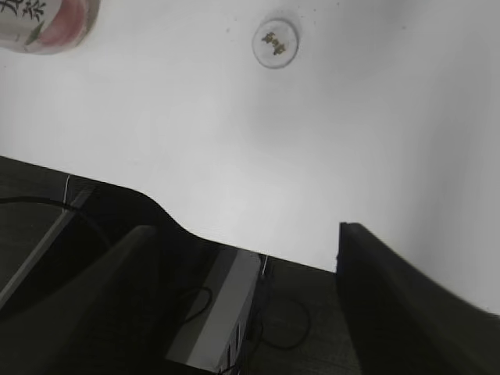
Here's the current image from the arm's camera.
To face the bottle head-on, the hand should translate twelve centimetres to the left and six centimetres up.
